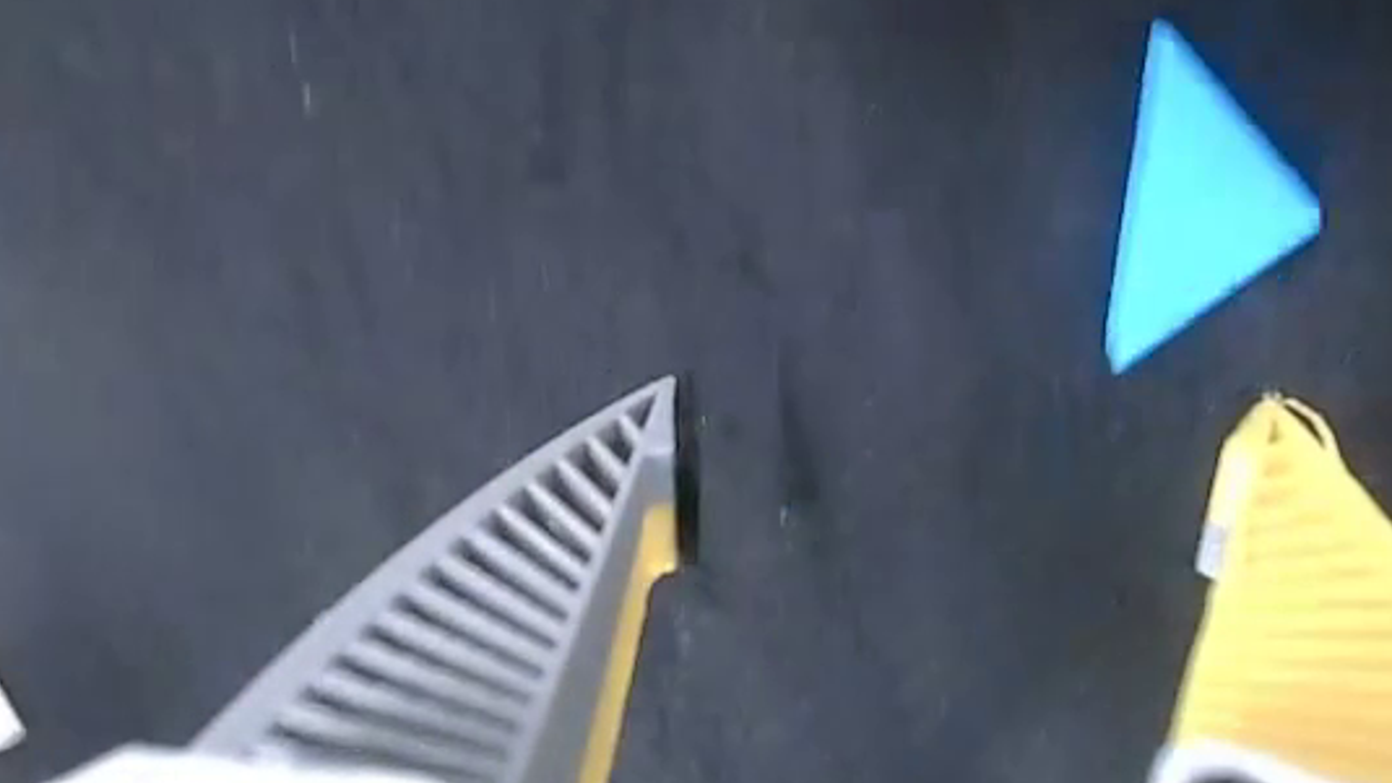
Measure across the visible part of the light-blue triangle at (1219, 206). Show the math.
True size ≈ 2.5 cm
Edges: (1126, 193), (1316, 221)
Size in the image = sqrt((1316 - 1126)^2 + (221 - 193)^2) = 192 px
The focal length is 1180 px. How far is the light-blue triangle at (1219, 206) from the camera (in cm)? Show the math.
Distance from the camera = focal length * true size / size in the image = 1180 * 2.5 / 192 = 15.4 cm
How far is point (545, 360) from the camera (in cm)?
18.9
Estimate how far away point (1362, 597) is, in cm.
9.4
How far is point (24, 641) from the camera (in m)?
0.225
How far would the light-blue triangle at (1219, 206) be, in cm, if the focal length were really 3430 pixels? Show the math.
Distance from the camera = focal length * true size / size in the image = 3430 * 2.5 / 192 = 44.7 cm
